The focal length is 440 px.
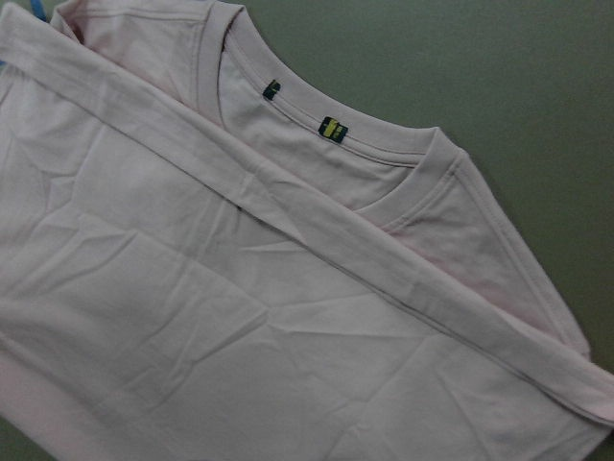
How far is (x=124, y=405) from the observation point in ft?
1.153

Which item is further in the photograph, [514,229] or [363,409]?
[363,409]

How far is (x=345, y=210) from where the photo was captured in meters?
0.288

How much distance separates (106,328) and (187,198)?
0.418 feet

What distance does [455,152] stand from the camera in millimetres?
265

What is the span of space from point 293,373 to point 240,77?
20.5 centimetres

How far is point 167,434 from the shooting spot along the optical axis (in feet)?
1.124

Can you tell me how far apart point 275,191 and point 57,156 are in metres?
0.187

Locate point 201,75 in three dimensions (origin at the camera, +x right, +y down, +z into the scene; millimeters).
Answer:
(-74, -107, 308)

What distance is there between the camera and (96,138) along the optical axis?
1.113ft

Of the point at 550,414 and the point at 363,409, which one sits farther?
the point at 363,409

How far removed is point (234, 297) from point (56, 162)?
183 millimetres

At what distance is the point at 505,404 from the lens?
270mm

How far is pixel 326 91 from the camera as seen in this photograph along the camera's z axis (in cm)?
28.6

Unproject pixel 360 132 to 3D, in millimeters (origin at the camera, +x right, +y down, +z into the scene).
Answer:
(33, -61, 281)

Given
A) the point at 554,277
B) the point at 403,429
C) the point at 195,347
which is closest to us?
the point at 554,277

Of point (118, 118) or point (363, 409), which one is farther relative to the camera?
point (118, 118)

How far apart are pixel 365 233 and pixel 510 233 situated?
86 mm

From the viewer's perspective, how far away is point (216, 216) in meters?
0.314

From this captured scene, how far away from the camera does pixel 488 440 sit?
272mm

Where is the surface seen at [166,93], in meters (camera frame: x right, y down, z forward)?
(-0.101, -0.097, 0.317)

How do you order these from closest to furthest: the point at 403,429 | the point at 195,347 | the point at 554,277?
the point at 554,277
the point at 403,429
the point at 195,347

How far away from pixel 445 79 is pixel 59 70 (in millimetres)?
288
